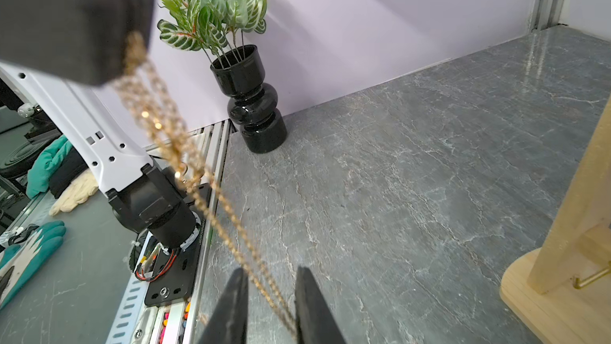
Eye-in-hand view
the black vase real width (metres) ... 0.096
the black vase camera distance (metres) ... 0.446
